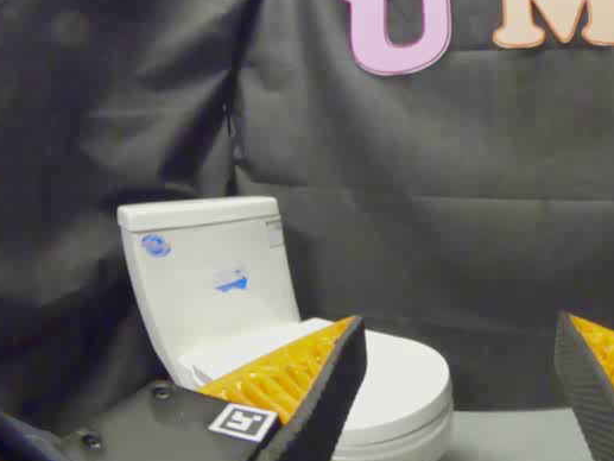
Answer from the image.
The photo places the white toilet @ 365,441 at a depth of seventeen inches.
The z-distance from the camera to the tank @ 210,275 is thirty-one inches.
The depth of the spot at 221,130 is forty-three inches.
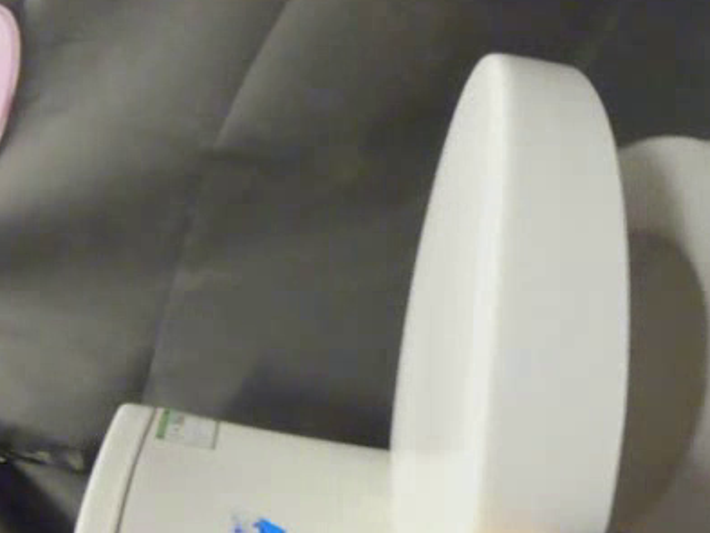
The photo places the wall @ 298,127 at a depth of twenty-seven inches.
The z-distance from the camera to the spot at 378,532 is twenty inches.
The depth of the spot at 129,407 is twenty-three inches.
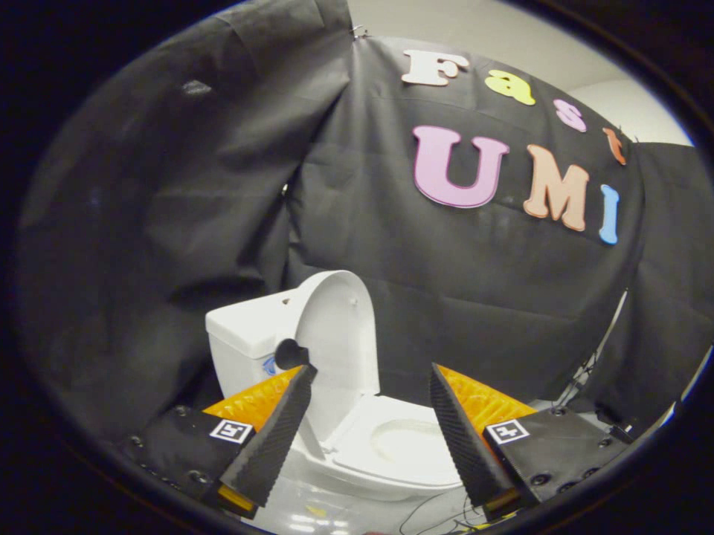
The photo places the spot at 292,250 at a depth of thirty inches.
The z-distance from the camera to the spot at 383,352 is thirty-two inches.
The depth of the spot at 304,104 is twenty-two inches.
